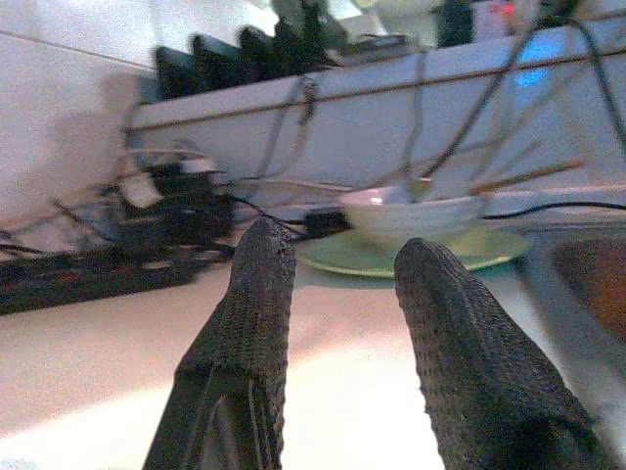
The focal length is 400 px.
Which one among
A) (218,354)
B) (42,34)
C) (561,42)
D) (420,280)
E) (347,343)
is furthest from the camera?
(42,34)

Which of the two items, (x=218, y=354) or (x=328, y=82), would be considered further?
(x=328, y=82)

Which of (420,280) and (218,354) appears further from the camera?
(420,280)

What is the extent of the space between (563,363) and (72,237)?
2.312 feet

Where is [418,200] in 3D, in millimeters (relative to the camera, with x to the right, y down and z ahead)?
(123, -46, 483)

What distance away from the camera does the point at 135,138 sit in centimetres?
77.2

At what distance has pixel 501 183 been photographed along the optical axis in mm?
364

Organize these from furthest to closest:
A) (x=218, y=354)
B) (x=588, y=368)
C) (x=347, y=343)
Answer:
(x=347, y=343), (x=588, y=368), (x=218, y=354)

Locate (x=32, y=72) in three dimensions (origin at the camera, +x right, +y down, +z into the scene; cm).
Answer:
(-44.8, -26.1, 61.8)

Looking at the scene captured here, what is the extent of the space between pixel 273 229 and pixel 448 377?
53 millimetres

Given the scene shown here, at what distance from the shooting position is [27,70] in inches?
24.04

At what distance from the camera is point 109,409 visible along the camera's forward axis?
239 mm

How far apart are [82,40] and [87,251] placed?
45.3 cm

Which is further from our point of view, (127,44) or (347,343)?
(127,44)

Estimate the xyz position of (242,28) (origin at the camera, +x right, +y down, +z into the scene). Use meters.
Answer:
(-0.137, -0.381, 0.715)

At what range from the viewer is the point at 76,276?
1.457 ft

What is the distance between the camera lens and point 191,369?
62 millimetres

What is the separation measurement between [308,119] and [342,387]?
1.609ft

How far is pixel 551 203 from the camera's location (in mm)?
548

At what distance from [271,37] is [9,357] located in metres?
0.637

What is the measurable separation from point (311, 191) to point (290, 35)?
0.271 metres

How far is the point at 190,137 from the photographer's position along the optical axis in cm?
73.3

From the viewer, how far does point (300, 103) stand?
0.622 m
